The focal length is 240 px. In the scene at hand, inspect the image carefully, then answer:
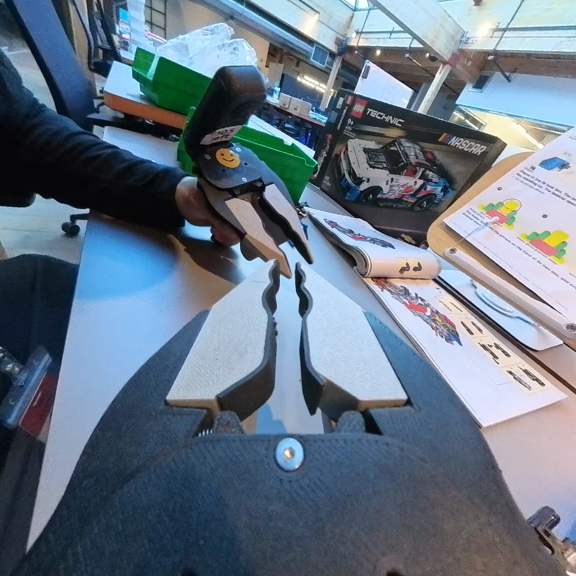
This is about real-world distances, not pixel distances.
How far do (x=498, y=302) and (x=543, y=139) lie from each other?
728.6cm

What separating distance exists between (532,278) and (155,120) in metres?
0.90

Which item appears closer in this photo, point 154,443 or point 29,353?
point 154,443

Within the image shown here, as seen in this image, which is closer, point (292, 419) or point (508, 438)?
point (292, 419)

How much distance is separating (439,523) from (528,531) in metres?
0.02

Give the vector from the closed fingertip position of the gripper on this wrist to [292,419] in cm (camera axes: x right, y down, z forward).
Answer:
(0.4, 11.8, 3.8)

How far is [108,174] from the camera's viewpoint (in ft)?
0.96

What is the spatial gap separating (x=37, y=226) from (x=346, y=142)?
156.1cm

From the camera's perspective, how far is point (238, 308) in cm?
9.7

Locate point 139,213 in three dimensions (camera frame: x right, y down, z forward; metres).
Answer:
(-0.194, -0.097, 0.316)

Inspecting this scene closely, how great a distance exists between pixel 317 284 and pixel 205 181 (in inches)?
7.75

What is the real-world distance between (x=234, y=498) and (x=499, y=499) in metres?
0.05

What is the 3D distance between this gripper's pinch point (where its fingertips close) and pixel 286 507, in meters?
0.12

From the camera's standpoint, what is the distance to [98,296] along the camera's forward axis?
22.1 cm

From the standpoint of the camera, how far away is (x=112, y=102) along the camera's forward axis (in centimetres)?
58.2

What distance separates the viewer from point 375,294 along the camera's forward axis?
0.38 m

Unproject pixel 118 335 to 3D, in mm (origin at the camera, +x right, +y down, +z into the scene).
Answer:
(-140, 39, 199)

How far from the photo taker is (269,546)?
0.04 m

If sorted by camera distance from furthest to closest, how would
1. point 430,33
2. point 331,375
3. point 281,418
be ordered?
point 430,33 > point 281,418 > point 331,375

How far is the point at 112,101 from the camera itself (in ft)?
1.91

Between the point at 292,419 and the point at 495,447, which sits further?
the point at 495,447

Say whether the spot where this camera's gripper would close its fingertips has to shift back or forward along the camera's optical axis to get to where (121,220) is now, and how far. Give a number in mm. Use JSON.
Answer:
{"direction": "forward", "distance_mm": 168}

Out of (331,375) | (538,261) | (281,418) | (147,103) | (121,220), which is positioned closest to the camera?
(331,375)

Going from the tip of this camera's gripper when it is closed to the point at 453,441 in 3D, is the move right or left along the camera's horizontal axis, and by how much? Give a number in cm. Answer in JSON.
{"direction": "right", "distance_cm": 3.9}

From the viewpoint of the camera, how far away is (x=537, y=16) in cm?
425.8

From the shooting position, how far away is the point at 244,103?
0.20m

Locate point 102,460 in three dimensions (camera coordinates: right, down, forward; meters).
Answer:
(-0.040, 0.037, 0.052)
